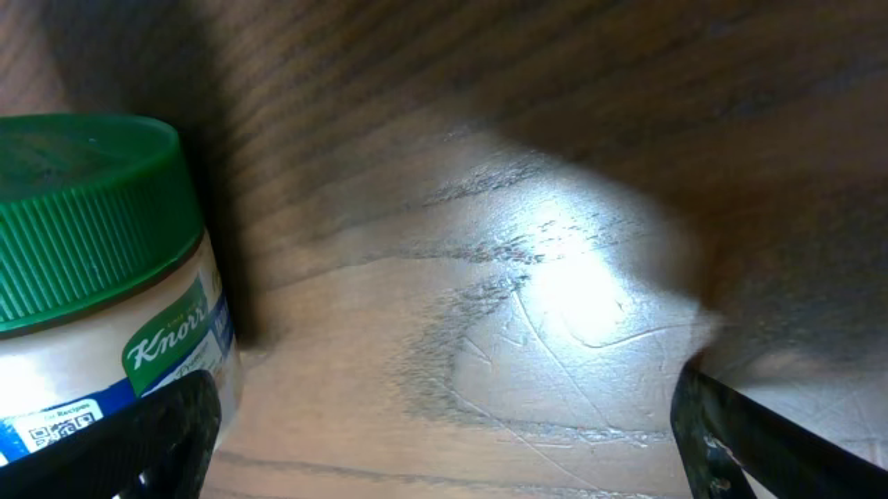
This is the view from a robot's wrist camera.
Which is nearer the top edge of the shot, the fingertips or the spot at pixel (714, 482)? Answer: the fingertips
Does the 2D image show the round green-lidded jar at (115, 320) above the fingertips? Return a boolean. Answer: true
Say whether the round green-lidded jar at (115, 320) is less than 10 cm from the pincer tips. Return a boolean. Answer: true
